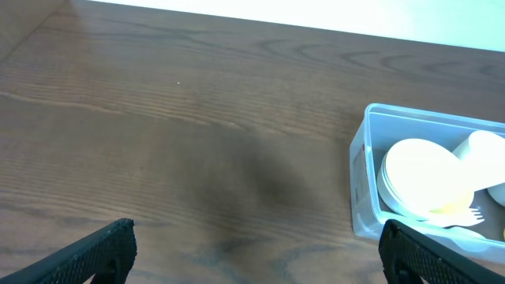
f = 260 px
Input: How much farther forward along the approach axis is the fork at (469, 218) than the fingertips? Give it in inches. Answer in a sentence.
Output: Depth-wise, along the approach, the fork at (469, 218) lies in front of the fingers by 8.6 in.
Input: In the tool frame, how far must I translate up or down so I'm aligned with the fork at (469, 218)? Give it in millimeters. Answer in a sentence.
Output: In the gripper frame, the vertical correction needed to align with the fork at (469, 218) is 194 mm down.
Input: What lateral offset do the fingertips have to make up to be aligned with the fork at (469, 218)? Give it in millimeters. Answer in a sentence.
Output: The lateral offset of the fork at (469, 218) from the gripper fingertips is 319 mm to the right.
